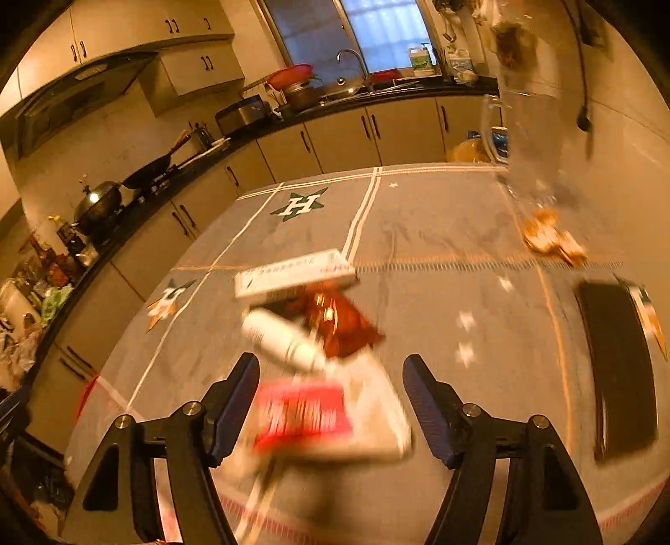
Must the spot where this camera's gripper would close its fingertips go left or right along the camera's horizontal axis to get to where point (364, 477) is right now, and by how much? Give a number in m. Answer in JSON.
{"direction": "right", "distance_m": 0.020}

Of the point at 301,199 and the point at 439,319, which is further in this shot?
the point at 301,199

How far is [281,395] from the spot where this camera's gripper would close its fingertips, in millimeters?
43

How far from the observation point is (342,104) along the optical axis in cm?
111.8

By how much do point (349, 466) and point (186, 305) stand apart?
293 mm

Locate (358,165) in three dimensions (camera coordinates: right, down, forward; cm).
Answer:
(16.1, -70.9, 135.3)

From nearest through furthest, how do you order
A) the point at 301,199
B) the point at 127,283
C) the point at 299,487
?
the point at 299,487 < the point at 301,199 < the point at 127,283

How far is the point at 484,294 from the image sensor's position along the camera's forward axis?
19.3cm

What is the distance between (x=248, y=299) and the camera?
213mm

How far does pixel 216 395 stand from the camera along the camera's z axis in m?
0.081

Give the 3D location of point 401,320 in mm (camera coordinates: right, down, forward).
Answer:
(58, 26, 204)

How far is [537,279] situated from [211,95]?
7.913ft

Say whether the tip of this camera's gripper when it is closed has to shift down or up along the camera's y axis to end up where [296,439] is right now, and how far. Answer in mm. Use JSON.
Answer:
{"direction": "down", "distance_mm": 47}

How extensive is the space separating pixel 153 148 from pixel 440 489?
195.4 cm

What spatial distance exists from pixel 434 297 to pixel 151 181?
1.475 meters

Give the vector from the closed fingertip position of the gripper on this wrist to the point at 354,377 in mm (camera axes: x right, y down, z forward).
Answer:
(15, 22, 34)

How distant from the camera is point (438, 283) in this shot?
0.218 meters

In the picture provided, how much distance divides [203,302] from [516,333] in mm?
346

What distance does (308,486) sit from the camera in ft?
0.432

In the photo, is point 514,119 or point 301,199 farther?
point 301,199

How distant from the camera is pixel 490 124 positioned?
25.5cm

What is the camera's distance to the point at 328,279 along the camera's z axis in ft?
0.767

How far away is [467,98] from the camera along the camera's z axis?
0.852 m

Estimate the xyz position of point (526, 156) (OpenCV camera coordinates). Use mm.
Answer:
(250, -168, 220)

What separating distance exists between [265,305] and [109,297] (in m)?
0.907

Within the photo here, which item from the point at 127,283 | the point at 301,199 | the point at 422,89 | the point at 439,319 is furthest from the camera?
the point at 422,89

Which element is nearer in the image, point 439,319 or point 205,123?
point 439,319
